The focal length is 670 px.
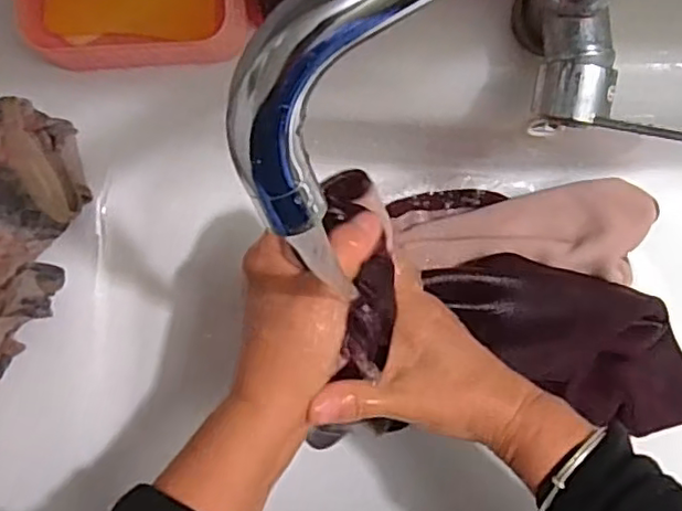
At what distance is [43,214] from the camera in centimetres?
38.9

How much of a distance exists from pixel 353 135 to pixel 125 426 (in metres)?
0.239

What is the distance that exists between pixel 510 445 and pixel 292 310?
0.130 m

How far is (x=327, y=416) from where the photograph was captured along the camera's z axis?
1.116 feet

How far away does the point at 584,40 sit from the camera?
341 mm

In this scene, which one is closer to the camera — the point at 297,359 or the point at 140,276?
the point at 297,359

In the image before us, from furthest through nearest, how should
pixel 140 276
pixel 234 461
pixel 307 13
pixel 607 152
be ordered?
pixel 607 152
pixel 140 276
pixel 234 461
pixel 307 13

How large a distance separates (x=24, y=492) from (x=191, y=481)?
169mm

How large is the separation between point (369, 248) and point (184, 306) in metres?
0.181

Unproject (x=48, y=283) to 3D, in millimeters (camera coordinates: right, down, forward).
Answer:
(-167, 14, 420)

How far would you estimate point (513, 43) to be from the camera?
0.403 m

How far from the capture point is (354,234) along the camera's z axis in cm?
33.1

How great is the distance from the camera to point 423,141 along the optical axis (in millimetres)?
467

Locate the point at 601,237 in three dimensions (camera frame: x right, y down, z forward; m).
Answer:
(0.196, -0.013, 0.475)

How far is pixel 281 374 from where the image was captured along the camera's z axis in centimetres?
32.9

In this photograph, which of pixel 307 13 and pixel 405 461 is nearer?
pixel 307 13

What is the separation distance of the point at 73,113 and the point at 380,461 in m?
0.321

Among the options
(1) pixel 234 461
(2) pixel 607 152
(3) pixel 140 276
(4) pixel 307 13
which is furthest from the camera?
(2) pixel 607 152

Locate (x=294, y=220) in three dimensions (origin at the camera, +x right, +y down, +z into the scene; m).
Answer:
(-0.015, -0.013, 0.231)

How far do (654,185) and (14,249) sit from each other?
45.4cm

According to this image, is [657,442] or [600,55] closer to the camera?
[600,55]

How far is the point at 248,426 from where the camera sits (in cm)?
32.6

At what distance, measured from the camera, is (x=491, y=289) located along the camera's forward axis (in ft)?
1.502
